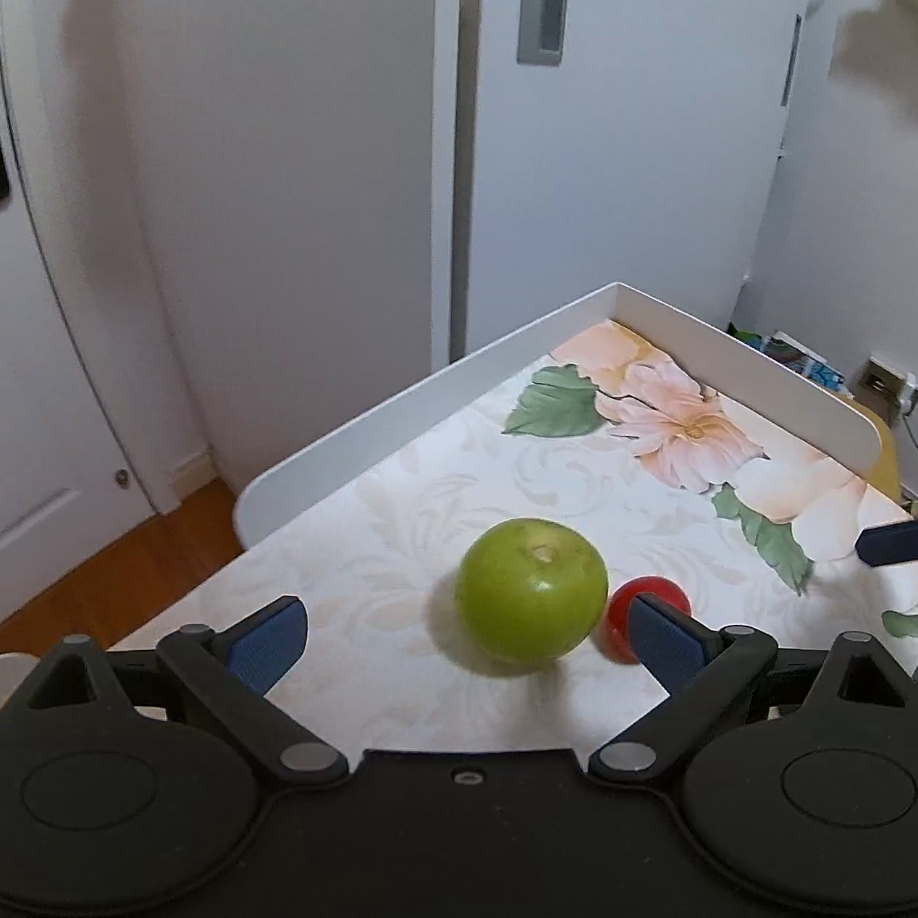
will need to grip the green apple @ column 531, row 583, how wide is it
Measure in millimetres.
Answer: 50 mm
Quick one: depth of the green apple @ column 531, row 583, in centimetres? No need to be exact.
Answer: 16 cm
